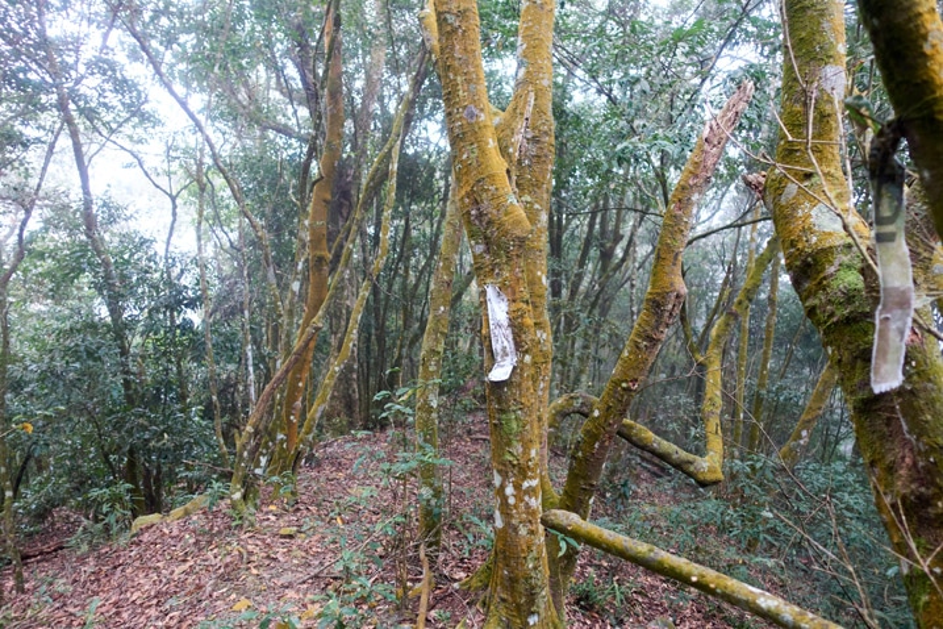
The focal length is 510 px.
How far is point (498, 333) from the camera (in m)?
2.068
